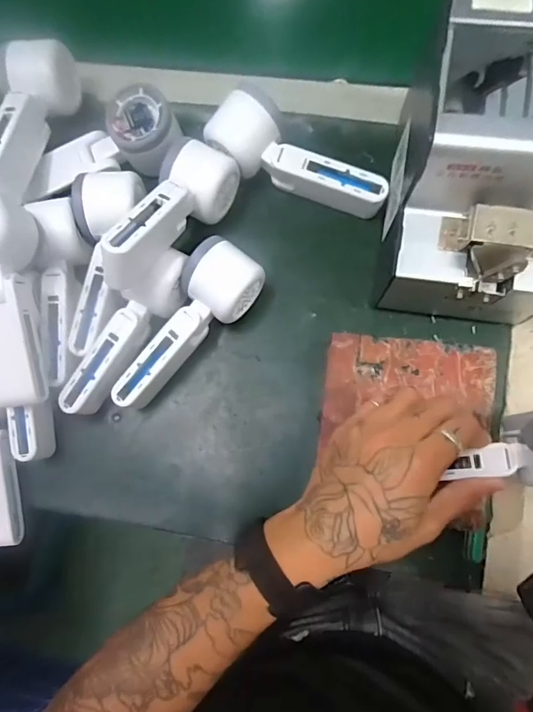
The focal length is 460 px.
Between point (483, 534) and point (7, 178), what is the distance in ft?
1.598

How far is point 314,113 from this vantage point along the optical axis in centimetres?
46.3

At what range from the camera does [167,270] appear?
39.5 centimetres

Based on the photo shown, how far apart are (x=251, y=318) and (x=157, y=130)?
0.589 ft

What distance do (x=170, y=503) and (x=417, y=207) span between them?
309 millimetres

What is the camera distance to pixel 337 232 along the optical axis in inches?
17.03

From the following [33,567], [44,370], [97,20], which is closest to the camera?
[44,370]

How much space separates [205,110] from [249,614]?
1.427 ft

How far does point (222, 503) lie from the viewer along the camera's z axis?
0.395 meters

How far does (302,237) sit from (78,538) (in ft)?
2.618

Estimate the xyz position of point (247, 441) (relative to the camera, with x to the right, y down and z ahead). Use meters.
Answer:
(-0.017, 0.079, 0.414)

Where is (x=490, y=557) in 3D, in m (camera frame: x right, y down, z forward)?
(0.188, 0.169, 0.378)

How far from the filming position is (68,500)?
0.402m

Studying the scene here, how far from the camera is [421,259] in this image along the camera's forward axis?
354mm

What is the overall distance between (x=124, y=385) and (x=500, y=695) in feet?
1.697

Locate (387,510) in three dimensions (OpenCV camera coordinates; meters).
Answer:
(0.075, 0.096, 0.281)

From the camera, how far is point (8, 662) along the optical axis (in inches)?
30.68

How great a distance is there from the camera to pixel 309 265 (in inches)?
17.01

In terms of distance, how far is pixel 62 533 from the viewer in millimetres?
885

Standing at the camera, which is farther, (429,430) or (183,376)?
(183,376)

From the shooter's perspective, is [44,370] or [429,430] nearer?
[429,430]

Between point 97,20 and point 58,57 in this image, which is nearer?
point 58,57

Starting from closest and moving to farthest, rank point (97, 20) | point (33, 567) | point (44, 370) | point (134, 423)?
point (44, 370) < point (134, 423) < point (97, 20) < point (33, 567)
